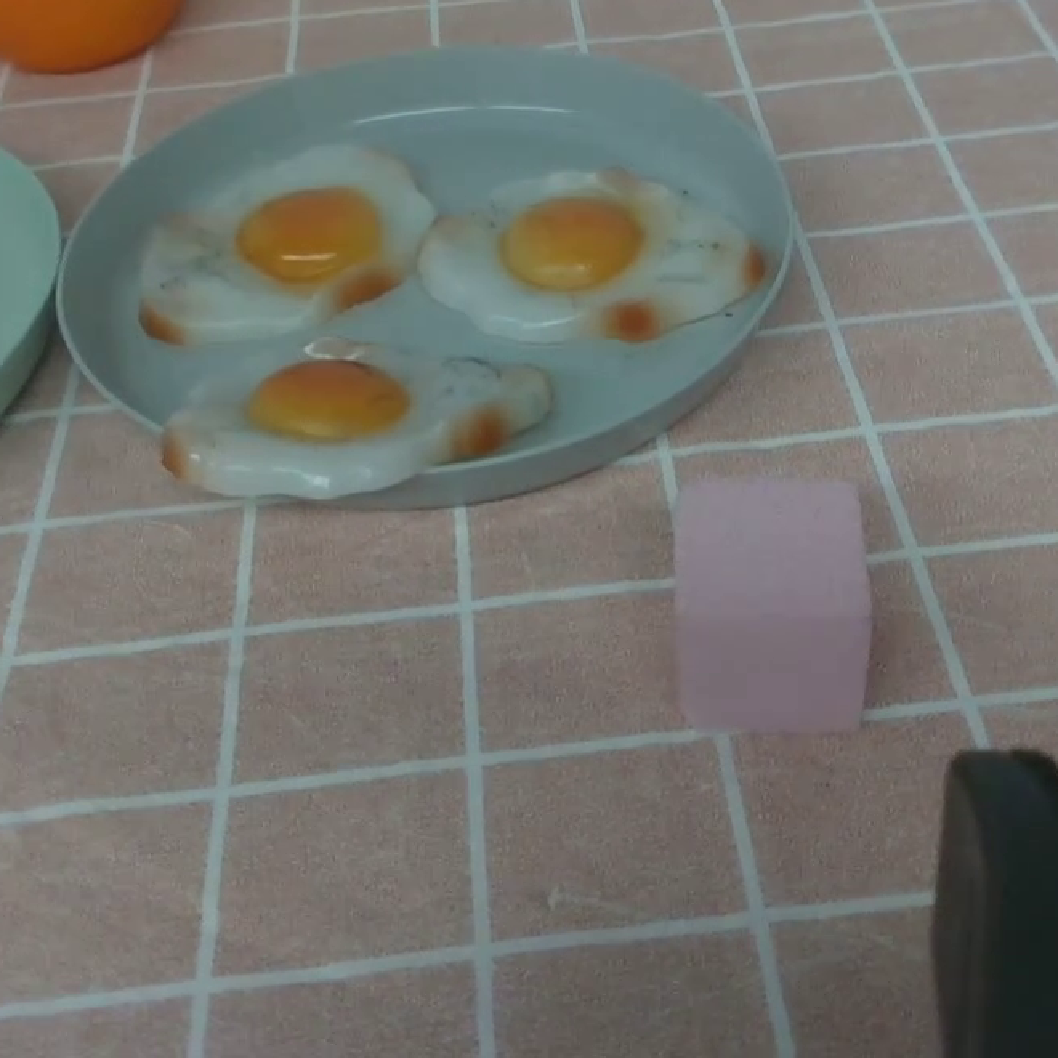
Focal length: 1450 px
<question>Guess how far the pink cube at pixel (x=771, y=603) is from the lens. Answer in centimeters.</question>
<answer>About 25.0 centimeters.</answer>
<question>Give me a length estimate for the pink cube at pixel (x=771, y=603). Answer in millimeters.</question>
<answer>About 47 millimeters.</answer>
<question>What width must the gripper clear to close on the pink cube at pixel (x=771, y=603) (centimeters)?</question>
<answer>About 3.3 centimeters.</answer>
